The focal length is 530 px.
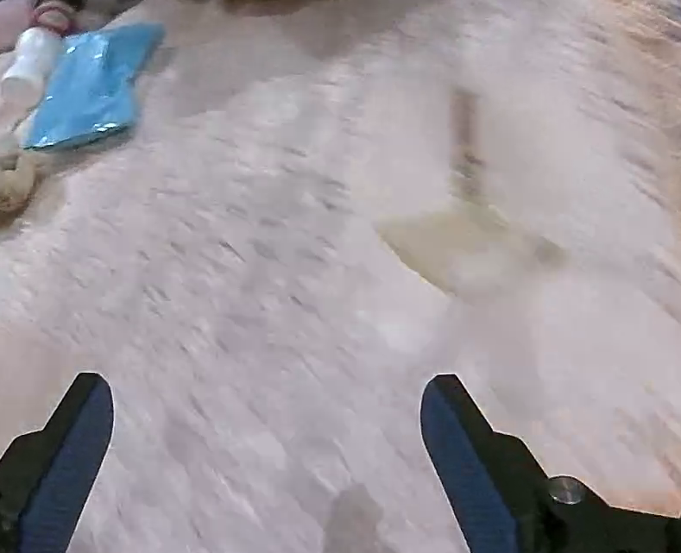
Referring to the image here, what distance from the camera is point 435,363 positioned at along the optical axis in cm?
17.5

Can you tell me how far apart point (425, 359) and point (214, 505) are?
0.280ft

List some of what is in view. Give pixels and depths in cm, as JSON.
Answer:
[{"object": "flat cream scrap", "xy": [461, 238], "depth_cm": 20.2}, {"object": "wad", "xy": [8, 186], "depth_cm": 29.5}, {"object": "wrapper", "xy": [94, 84], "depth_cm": 32.2}, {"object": "blanket", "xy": [254, 282], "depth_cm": 22.3}, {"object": "bottle", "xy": [29, 60], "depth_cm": 37.1}]

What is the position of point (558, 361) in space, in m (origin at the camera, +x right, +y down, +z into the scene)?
(0.070, 0.027, 0.159)

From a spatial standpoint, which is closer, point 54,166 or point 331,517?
point 331,517

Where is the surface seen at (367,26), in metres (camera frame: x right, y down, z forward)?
(0.019, -0.146, 0.290)

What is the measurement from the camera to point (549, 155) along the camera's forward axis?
204 millimetres

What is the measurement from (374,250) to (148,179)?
15.5 centimetres

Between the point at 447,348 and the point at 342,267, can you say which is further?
the point at 342,267

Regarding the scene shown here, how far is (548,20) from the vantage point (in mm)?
235

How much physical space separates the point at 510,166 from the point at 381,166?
2.28 inches

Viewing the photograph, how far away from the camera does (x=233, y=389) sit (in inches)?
7.61

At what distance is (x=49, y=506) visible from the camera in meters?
0.073

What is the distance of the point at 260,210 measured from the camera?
0.808ft

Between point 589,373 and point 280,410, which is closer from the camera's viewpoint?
point 589,373

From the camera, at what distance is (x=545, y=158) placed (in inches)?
8.05

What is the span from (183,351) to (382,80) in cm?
16.6

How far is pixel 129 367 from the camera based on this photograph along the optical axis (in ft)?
0.706
